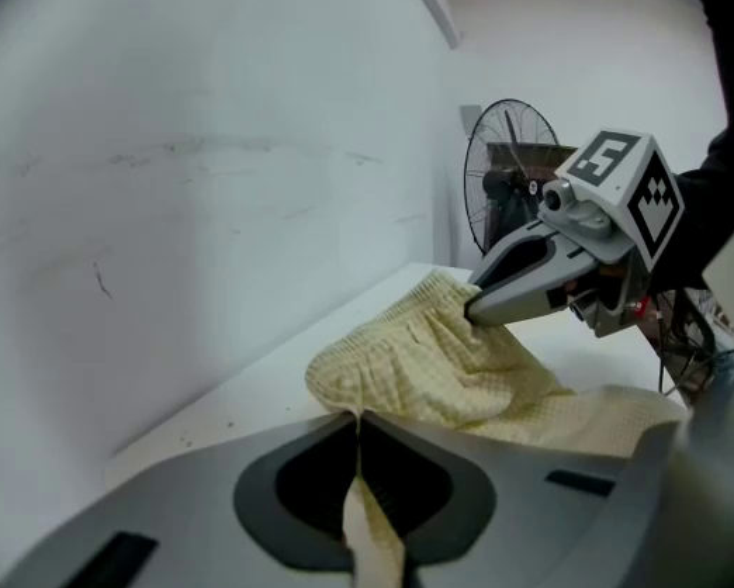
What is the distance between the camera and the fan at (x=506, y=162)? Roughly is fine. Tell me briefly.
Roughly 81 cm.
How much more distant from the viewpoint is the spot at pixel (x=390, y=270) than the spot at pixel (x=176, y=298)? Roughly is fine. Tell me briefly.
Close to 42 cm.
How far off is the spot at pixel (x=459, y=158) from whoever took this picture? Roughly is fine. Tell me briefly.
The camera is 111 cm from the spot at pixel (x=459, y=158).
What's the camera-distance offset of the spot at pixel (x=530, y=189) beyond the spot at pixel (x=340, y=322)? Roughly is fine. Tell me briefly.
Depth difference is 39 cm.
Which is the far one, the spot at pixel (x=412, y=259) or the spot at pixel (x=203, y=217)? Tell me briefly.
The spot at pixel (x=412, y=259) lies farther out.
